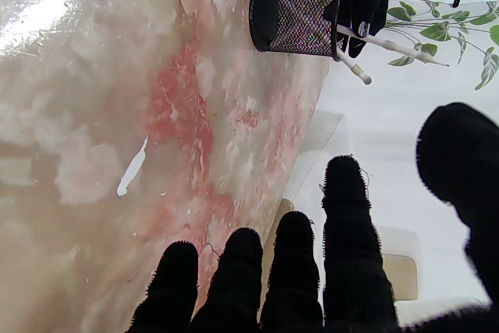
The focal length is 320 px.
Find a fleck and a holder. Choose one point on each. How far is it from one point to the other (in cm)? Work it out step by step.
Fleck: at (132, 172), depth ≈ 22.9 cm
Holder: at (289, 18), depth ≈ 35.0 cm
Difference in the image plane ≈ 20.1 cm
Depth difference = 35.0 − 22.9 = 12.1 cm
Distance = √(difference in the image plane² + depth difference²) = √(20.1² + 12.1²) = 23.5 cm
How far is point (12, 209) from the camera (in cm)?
15.5
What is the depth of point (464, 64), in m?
0.795
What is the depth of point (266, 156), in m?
0.481
